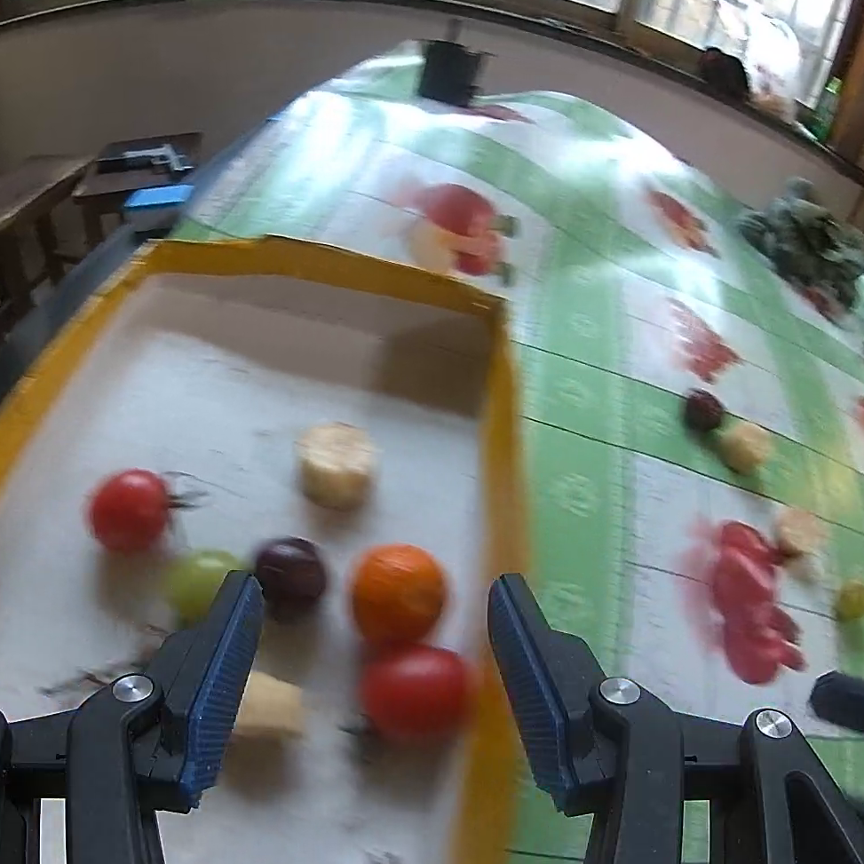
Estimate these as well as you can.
Suppose the orange at 401,588 is moved to where the green round fruit at 194,580 now sits. Which way does it go in the image, right or left? left
With x increasing to the right across the image, is the x-coordinate of the green round fruit at 194,580 greater than that of the orange at 401,588? no
